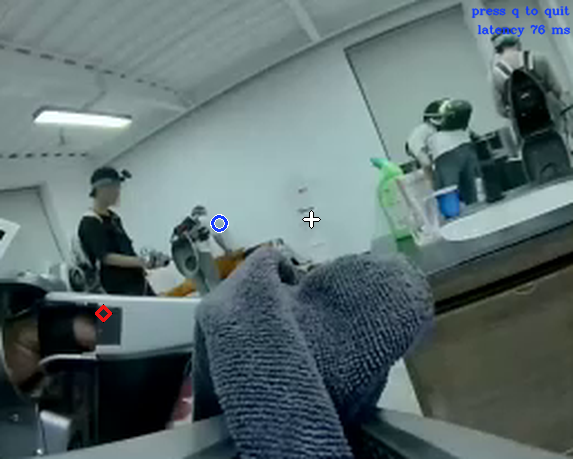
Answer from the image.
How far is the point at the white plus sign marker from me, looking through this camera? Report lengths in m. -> ~4.03 m
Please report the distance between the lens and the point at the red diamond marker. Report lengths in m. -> ~0.16 m
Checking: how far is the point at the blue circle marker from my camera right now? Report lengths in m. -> ~4.48 m
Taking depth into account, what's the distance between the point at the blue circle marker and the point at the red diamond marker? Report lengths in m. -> ~4.39 m
